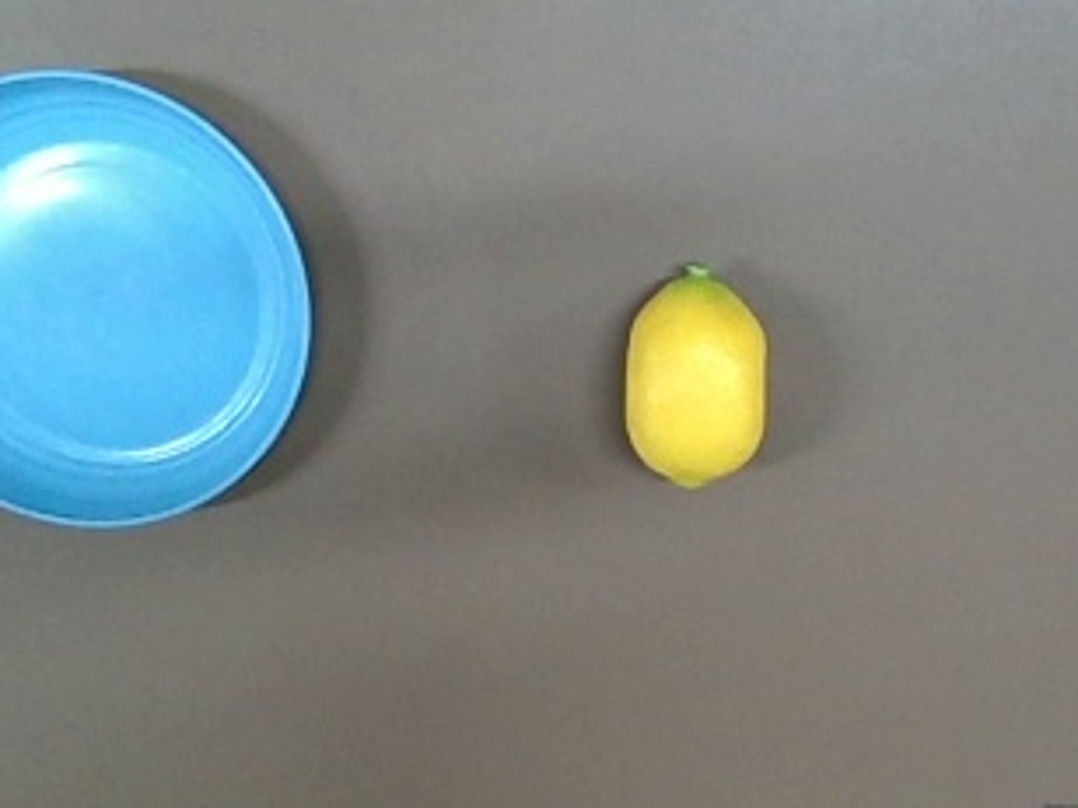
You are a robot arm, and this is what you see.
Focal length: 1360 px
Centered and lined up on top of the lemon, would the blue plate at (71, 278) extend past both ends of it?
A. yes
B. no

A.

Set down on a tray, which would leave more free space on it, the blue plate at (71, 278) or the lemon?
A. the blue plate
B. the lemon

B.

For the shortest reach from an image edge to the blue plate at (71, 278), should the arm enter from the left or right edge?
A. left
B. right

A.

